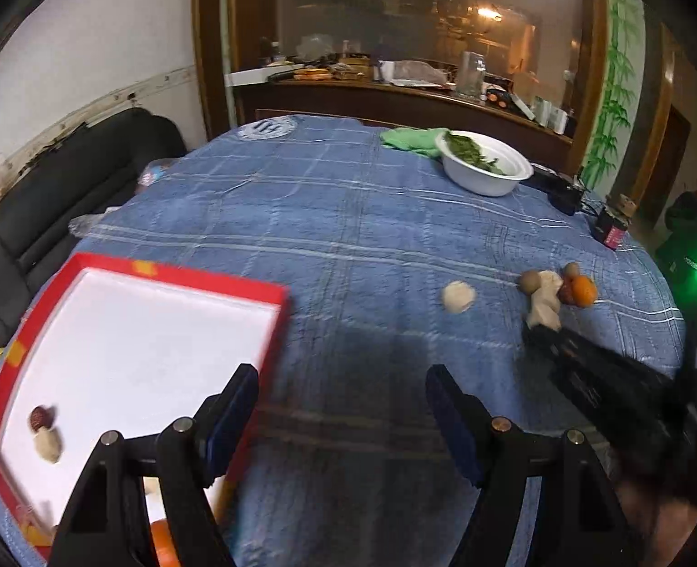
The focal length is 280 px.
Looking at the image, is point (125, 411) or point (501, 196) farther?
point (501, 196)

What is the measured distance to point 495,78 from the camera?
1360 millimetres

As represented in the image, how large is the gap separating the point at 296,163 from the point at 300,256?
20.4cm

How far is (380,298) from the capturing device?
0.201 meters

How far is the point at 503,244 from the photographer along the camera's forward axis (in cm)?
25.5

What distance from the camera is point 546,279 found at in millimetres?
207

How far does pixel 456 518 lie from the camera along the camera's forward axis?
99 millimetres

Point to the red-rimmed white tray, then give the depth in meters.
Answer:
(177, 277), 0.183 meters

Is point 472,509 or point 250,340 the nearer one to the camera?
point 472,509

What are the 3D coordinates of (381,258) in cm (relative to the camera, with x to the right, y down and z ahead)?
(2.7, -2.1, 23.1)

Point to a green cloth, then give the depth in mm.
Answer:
(409,137), 429 mm

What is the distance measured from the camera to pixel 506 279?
222 millimetres

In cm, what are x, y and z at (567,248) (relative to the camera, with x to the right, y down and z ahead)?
(24.2, -4.1, 23.9)

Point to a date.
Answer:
[41, 416]

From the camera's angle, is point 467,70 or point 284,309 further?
point 467,70

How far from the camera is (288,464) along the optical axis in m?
0.121

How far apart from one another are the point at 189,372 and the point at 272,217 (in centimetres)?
17.2

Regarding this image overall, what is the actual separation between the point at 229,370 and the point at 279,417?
0.043m

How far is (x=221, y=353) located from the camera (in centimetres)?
16.1

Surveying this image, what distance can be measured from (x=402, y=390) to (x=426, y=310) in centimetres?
6.4

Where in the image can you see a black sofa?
[73, 177]
